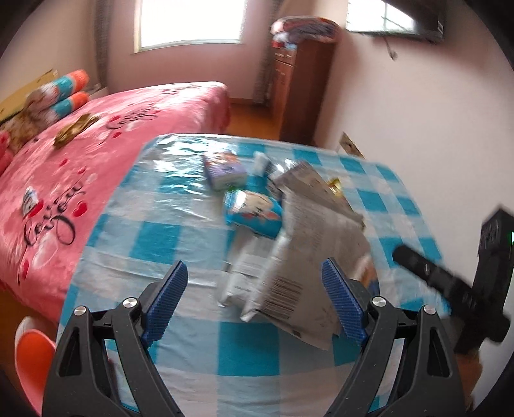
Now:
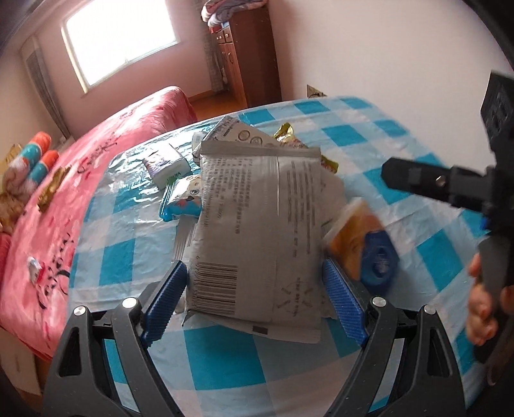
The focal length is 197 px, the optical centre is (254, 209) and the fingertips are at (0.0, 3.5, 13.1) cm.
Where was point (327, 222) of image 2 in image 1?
[353, 268]
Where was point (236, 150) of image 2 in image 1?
[312, 196]
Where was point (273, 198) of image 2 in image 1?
[333, 245]
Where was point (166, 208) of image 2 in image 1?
[231, 214]
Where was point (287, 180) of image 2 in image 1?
[342, 234]
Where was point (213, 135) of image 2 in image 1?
[292, 172]
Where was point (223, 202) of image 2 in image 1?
[304, 236]
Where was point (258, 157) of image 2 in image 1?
[326, 209]
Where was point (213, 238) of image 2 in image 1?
[293, 261]
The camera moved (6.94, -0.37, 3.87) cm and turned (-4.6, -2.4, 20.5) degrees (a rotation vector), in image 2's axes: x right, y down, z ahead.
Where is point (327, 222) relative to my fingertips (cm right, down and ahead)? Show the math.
In image 1: (353, 268)
Lens distortion: too large to triangulate
Depth by eye ≈ 12.8 cm
Right of the camera ≈ 5.0 cm
Down from the camera ≈ 0.9 cm
Offset = (right, down, depth) - fingertips = (5.0, 0.9, 12.8) - (0.0, 3.5, 13.1) = (5.0, -2.6, -0.3) cm
Would closing now pinch that exact spot? no
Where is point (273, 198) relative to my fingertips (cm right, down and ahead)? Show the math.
In image 1: (333, 245)
Lens distortion: too large to triangulate
Depth by eye ≈ 12.4 cm
Right of the camera = (x - centre x) · depth / focal length = (273 - 254) · 12.4 / 197 = 1.2 cm
Down from the camera = (y - centre y) · depth / focal length = (198 - 209) · 12.4 / 197 = -0.7 cm
Offset = (right, down, depth) - fingertips = (1.2, -0.7, 12.4) - (0.0, 3.5, 13.1) = (1.2, -4.2, -0.7) cm
Would closing now pinch that exact spot? no
